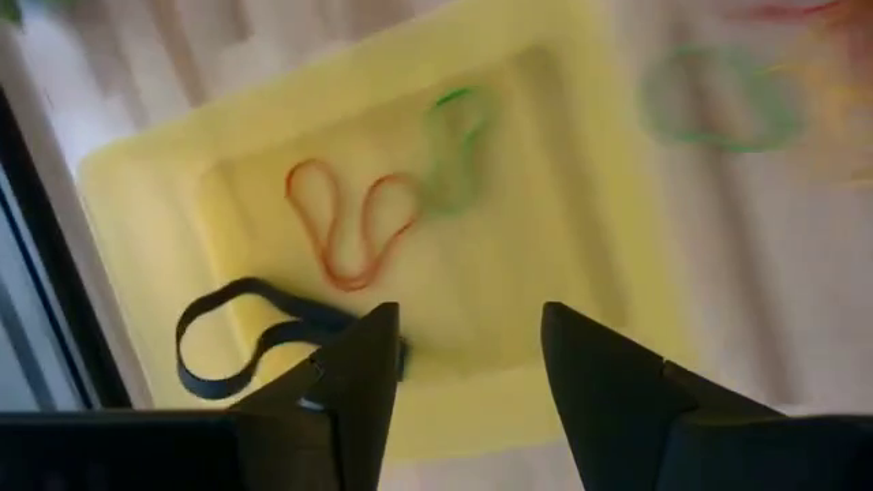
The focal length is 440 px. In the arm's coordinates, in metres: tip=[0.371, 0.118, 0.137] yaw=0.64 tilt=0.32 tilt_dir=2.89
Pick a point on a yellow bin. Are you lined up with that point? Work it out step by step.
Yellow bin: at (555, 237)
Where the gripper would land: (511, 258)
Gap right in the picture ~ 0.023 m
Gap up in the picture ~ 0.011 m
Picture right, in the arm's axes = (cos(yaw), sin(yaw)) = (cos(0.64), sin(0.64)) = (0.802, 0.597)
Picture up, in the arm's axes = (-sin(yaw), cos(yaw)) = (-0.597, 0.802)
Move = gap right * picture right + gap up * picture up = 0.023 * (0.802, 0.597) + 0.011 * (-0.597, 0.802) = (0.012, 0.023) m
Target = tip + move = (0.371, 0.118) + (0.012, 0.023) = (0.383, 0.141) m
Length of the move = sqrt(0.012**2 + 0.023**2) = 0.026 m
Lined up (within 0.02 m)? 0.026 >= 0.02, so no
